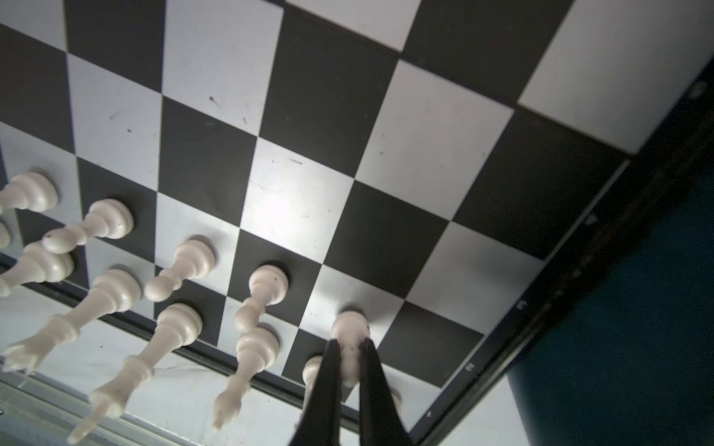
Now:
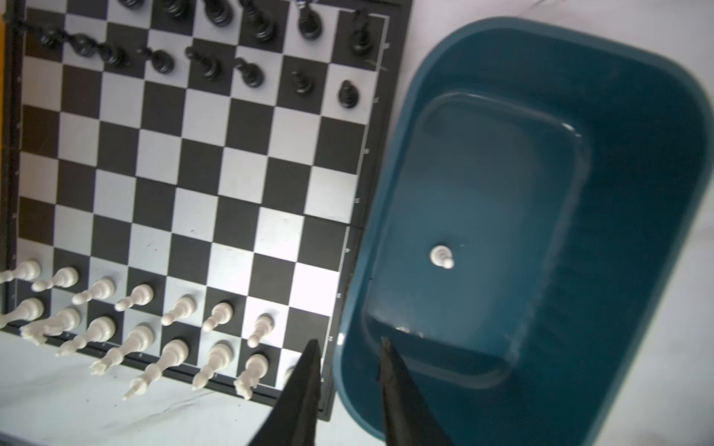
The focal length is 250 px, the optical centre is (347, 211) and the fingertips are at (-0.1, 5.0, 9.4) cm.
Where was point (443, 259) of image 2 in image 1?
out of view
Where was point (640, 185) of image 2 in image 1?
out of view
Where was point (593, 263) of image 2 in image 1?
out of view
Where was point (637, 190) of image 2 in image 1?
out of view
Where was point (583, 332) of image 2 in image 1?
out of view
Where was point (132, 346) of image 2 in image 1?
[100, 306]
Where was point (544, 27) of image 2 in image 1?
out of view
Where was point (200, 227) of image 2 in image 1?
[231, 95]
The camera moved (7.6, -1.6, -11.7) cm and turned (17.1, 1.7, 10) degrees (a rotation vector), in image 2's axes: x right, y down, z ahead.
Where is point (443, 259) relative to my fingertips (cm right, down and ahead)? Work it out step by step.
Same point in image 1: out of view, so can't triangulate
Estimated depth ≈ 20.0 cm
Right of the camera ≈ 7.7 cm
Down from the camera ≈ 3.6 cm
Offset = (right, down, depth) - fingertips = (7.7, 3.6, 20.0) - (-0.1, 5.0, 9.4) = (7.8, -1.4, 10.6) cm
Is that point where the fingertips would close? no
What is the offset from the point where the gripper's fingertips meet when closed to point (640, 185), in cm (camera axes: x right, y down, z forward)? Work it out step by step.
Same point in image 1: out of view, so can't triangulate
Estimated depth ≈ 15.6 cm
Right of the camera ≈ 18.4 cm
Down from the camera ≈ -1.5 cm
Offset = (right, down, depth) - fingertips = (18.4, -1.5, 15.6) - (-0.1, 5.0, 9.4) = (18.5, -6.5, 6.2) cm
Is that point where the fingertips would close? no
